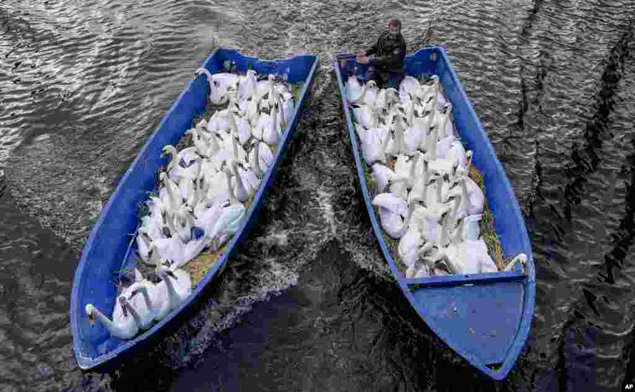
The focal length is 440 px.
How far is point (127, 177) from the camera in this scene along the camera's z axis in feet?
28.7

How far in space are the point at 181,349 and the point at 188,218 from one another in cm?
236

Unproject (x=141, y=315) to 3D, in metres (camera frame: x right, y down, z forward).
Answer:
(-2.80, 1.90, 6.95)

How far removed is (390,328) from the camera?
319 inches

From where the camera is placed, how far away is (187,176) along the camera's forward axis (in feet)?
30.8

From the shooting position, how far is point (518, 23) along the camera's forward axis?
16969 millimetres

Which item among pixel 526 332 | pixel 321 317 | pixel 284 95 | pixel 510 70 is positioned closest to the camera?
pixel 526 332

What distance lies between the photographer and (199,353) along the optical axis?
774 cm

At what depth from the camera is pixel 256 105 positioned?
11.3m

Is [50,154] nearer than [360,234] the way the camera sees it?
No

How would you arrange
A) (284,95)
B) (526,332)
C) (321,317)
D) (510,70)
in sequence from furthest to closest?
1. (510,70)
2. (284,95)
3. (321,317)
4. (526,332)

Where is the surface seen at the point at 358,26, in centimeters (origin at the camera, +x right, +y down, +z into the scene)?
(162, -664, 1709)

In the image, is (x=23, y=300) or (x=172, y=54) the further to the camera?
(x=172, y=54)

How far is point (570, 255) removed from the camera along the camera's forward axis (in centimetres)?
922

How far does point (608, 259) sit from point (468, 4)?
42.8ft

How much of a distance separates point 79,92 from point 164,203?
26.0ft

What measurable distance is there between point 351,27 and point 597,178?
10387mm

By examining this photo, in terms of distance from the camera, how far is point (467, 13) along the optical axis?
17.6 metres

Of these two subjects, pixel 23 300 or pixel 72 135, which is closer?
pixel 23 300

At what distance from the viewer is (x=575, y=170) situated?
1110 cm

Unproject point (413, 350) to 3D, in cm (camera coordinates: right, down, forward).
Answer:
(171, 274, 773)

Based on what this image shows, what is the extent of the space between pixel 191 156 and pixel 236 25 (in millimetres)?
9463

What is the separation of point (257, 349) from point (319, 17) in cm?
1392
